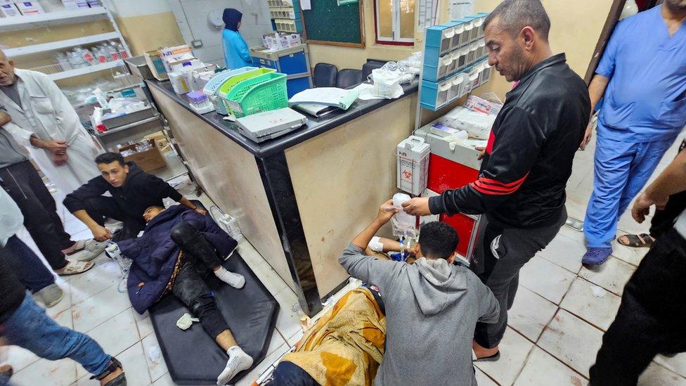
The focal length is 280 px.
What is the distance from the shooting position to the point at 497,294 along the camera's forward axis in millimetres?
1365

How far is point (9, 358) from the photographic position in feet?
5.81

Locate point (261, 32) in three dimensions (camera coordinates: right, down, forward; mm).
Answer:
(-1597, -3125, 5547)

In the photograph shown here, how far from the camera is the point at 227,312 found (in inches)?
73.4

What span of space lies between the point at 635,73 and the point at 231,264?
2.86 meters

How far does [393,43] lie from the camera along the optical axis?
342 centimetres

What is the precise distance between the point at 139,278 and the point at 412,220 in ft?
6.30

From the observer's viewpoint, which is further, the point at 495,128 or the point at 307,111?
the point at 307,111

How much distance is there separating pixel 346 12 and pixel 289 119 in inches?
123

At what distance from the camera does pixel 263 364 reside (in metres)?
1.64

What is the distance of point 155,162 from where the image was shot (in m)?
3.62

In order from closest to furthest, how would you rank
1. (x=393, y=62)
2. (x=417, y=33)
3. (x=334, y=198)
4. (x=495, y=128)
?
(x=495, y=128)
(x=334, y=198)
(x=393, y=62)
(x=417, y=33)

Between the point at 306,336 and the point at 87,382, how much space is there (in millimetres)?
1352

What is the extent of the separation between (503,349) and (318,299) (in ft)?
3.57

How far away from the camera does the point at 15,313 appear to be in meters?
1.17

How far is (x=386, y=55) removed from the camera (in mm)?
3541

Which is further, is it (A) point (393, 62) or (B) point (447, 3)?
(B) point (447, 3)

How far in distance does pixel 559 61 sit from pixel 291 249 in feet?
4.40

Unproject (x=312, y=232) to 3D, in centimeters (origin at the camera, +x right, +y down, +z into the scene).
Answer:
(-17, 22, 158)

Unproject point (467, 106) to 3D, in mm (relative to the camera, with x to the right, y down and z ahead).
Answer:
(838, -584, 1922)

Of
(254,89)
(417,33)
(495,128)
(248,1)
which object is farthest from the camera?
(248,1)

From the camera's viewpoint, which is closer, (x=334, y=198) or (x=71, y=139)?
(x=334, y=198)

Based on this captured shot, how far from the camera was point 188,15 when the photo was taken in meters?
4.45
